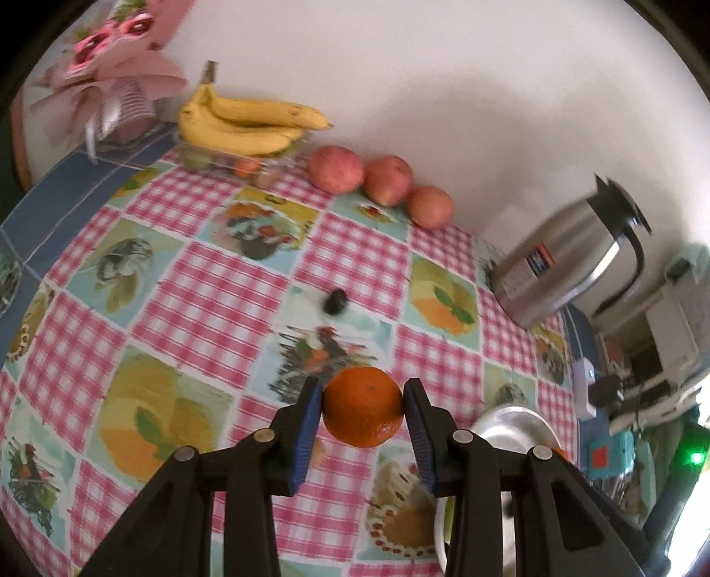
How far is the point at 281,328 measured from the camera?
0.246 metres

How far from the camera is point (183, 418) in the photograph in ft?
0.566

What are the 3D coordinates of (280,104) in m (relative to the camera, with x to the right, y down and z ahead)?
(-0.107, -0.280, 0.275)

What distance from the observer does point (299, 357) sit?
238 millimetres

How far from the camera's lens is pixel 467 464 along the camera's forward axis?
0.204 ft

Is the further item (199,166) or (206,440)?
(199,166)

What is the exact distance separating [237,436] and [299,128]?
15.06 inches

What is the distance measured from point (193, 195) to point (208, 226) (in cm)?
6.6

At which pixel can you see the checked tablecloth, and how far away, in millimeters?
(209, 289), 234 millimeters

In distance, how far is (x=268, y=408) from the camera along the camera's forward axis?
20.6 cm

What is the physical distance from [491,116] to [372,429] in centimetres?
43.3

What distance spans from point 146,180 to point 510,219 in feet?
1.968

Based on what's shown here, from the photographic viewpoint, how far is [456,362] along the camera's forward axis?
0.984ft

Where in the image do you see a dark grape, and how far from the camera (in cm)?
(335, 302), 25.9 cm

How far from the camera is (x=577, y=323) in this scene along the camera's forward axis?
1.627ft

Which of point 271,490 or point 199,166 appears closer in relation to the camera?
point 271,490

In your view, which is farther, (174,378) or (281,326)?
(281,326)

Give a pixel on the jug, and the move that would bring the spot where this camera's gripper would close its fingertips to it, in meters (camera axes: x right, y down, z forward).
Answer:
(573, 262), offset (0.296, -0.104, 0.158)

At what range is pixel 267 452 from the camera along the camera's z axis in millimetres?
68

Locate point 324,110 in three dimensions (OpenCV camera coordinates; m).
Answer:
(-0.055, -0.309, 0.332)

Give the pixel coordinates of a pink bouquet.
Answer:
[102,76]
